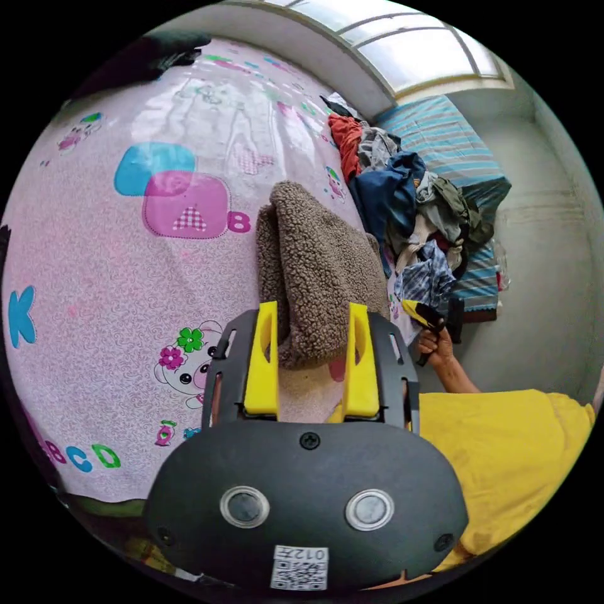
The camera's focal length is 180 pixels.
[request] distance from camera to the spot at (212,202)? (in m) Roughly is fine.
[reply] 0.24 m
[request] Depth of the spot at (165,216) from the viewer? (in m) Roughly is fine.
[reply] 0.19 m
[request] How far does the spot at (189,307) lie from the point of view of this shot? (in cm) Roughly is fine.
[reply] 21 cm
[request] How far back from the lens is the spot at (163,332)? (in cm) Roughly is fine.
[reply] 18 cm
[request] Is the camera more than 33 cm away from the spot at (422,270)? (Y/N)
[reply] Y
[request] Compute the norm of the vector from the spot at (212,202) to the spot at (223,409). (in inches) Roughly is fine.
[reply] 12 in
